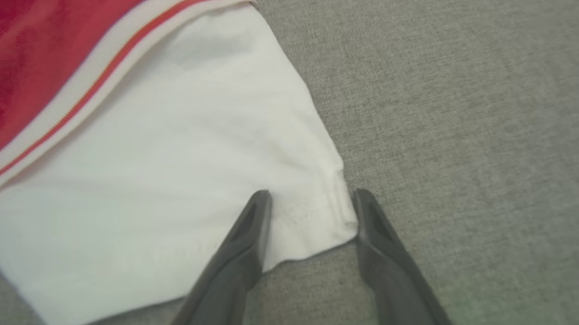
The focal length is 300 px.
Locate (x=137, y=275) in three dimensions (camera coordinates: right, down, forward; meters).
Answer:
(-0.049, 0.037, 0.096)

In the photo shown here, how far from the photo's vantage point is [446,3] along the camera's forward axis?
129mm

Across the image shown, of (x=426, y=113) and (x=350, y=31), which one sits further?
(x=350, y=31)

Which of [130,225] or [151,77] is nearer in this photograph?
[130,225]

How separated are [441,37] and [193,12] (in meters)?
0.102

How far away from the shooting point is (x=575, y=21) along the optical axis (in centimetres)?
11.2

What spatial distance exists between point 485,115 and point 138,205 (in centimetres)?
12.5

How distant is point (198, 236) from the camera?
0.099 m

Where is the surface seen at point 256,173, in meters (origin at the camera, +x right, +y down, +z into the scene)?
(-0.012, 0.004, 0.107)

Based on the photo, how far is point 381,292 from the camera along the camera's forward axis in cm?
7.2

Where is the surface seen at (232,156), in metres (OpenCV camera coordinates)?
(-0.021, -0.002, 0.110)

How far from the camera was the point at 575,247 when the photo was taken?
7.4 cm

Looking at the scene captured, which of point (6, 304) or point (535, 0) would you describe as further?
point (535, 0)

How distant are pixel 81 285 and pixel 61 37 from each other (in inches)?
3.70

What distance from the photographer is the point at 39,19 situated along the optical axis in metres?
0.114

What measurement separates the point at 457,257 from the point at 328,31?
104mm

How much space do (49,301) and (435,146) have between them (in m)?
0.135

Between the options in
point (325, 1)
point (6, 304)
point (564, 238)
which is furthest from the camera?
point (325, 1)

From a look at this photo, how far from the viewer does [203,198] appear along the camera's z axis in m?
0.105

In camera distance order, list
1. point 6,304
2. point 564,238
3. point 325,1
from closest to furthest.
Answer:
point 564,238 < point 6,304 < point 325,1

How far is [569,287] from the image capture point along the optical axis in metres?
0.070

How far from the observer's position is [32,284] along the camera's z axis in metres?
0.097

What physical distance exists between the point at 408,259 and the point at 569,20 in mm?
126
